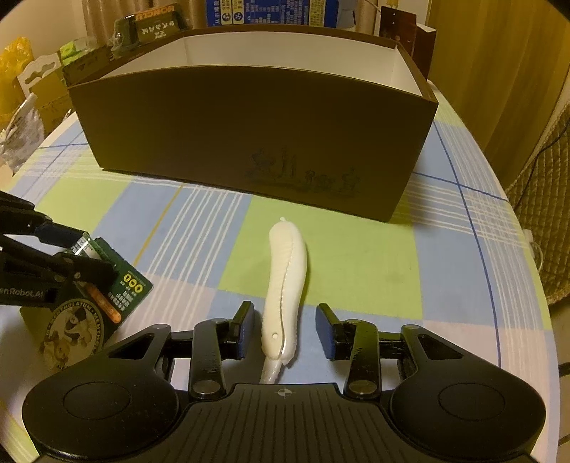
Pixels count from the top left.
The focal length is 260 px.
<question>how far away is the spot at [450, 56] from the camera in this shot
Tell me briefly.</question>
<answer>43.2 centimeters or so.</answer>
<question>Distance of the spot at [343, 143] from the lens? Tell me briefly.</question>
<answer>Maybe 16.9 centimeters.</answer>
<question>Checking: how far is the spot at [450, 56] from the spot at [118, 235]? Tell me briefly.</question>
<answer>75.5 centimeters</answer>
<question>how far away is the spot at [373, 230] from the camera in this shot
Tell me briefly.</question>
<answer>I'd estimate 21.2 centimeters.</answer>
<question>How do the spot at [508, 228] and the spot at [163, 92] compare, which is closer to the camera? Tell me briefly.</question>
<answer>The nearer one is the spot at [163, 92].</answer>
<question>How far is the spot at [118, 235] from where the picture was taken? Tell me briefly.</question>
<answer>The camera is 20.5 centimeters from the spot at [118, 235].</answer>
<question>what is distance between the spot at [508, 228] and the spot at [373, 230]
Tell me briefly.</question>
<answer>The distance is about 17.6 centimeters.</answer>
